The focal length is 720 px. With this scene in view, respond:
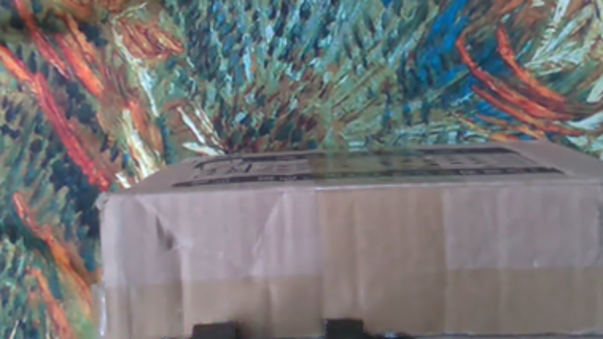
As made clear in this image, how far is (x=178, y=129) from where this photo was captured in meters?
0.382

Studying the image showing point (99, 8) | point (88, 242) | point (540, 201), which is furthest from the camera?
point (88, 242)

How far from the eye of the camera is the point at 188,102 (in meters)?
0.380

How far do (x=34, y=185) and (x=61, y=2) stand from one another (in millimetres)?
103

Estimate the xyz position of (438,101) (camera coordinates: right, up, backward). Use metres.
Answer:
(0.074, 0.039, -0.378)

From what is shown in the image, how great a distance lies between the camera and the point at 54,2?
35.7cm

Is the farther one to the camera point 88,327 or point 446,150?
point 88,327

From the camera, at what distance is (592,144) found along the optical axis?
0.379 metres

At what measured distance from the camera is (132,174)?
38.5cm

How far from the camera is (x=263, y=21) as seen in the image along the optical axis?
374mm

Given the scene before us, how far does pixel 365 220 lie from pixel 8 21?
0.784 ft

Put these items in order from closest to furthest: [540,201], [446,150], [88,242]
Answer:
[540,201] < [446,150] < [88,242]

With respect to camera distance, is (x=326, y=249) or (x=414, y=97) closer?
(x=326, y=249)

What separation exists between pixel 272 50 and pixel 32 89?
135 millimetres

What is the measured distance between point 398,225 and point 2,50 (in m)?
0.256

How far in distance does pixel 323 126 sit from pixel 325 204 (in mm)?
152

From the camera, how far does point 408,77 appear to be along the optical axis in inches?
14.83

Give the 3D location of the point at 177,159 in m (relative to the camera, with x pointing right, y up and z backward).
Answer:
(-0.070, 0.007, -0.384)

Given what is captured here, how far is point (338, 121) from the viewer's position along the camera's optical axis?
381 mm

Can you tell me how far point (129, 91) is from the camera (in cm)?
37.9

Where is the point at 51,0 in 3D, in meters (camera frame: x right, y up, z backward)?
(-0.132, 0.089, -0.356)

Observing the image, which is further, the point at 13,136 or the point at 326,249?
the point at 13,136

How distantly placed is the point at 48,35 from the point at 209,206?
0.195 metres
